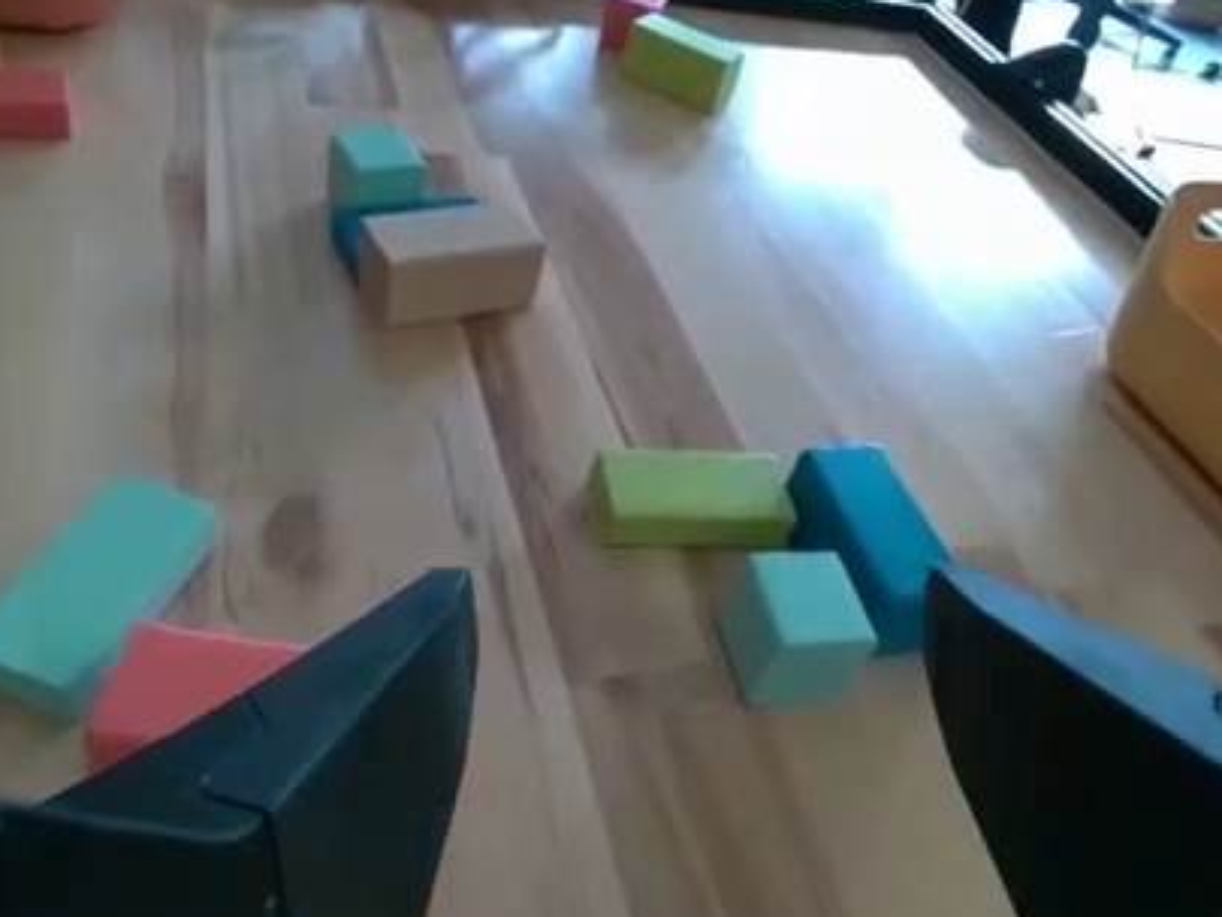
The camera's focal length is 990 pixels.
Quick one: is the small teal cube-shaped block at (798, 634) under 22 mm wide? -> No.
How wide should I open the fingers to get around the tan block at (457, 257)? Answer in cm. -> 3.8 cm.
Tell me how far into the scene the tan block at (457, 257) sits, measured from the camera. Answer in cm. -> 34.6 cm.
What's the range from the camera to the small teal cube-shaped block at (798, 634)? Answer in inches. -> 10.0 in.
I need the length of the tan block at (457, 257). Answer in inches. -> 2.6 in.
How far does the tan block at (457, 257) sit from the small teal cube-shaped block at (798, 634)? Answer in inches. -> 7.0 in.
